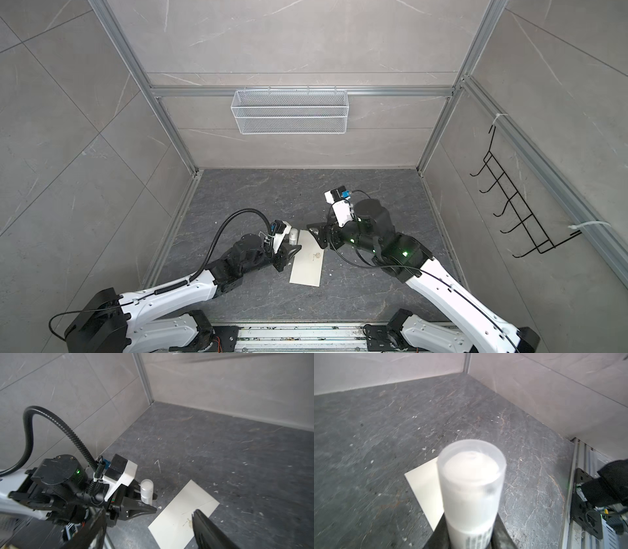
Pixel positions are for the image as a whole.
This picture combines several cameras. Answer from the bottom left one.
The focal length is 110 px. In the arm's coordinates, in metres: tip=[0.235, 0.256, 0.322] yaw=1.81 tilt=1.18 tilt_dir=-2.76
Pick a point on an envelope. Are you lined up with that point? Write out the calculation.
Envelope: at (176, 511)
Spot straight below the gripper: (182, 537)
Gap right in the image ≈ -0.005 m
Gap up in the image ≈ 0.067 m
Image right, in the arm's axes = (cos(yaw), sin(yaw)) = (cos(1.81), sin(1.81)) = (-0.237, 0.972)
Image up, in the arm's axes = (-sin(yaw), cos(yaw)) = (-0.972, -0.237)
Move = gap right × image right + gap up × image up = -0.005 × (-0.237, 0.972) + 0.067 × (-0.972, -0.237) = (-0.064, -0.021) m
Target = tip + move = (0.235, 0.256) + (-0.064, -0.021) = (0.171, 0.235) m
Length of the move = √((-0.064)² + (-0.021)²) = 0.067 m
Lined up (within 0.02 m)? 0.067 ≥ 0.02, so no
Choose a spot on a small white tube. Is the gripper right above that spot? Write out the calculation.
Small white tube: at (147, 489)
Spot straight below the gripper: (182, 537)
Gap right in the image ≈ -0.037 m
Gap up in the image ≈ 0.063 m
Image right, in the arm's axes = (cos(yaw), sin(yaw)) = (cos(1.81), sin(1.81)) = (-0.237, 0.972)
Image up, in the arm's axes = (-sin(yaw), cos(yaw)) = (-0.972, -0.237)
Move = gap right × image right + gap up × image up = -0.037 × (-0.237, 0.972) + 0.063 × (-0.972, -0.237) = (-0.052, -0.051) m
Target = tip + move = (0.235, 0.256) + (-0.052, -0.051) = (0.183, 0.205) m
Length of the move = √((-0.052)² + (-0.051)²) = 0.073 m
Lined up (within 0.02 m)? 0.073 ≥ 0.02, so no
